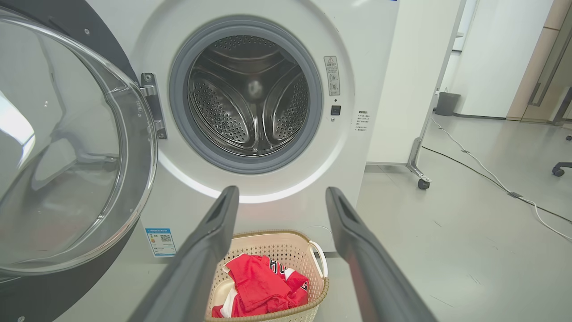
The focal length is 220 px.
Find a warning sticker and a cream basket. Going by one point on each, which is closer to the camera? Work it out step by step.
Warning sticker: pixel (330, 61), depth ≈ 41.4 cm
Cream basket: pixel (284, 245), depth ≈ 57.6 cm
Depths: 41.4 < 57.6
Closer to the camera: warning sticker
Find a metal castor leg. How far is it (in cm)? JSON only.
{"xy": [422, 184], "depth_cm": 109.2}
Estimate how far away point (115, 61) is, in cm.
32.3
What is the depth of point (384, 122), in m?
1.075
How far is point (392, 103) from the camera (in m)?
1.027
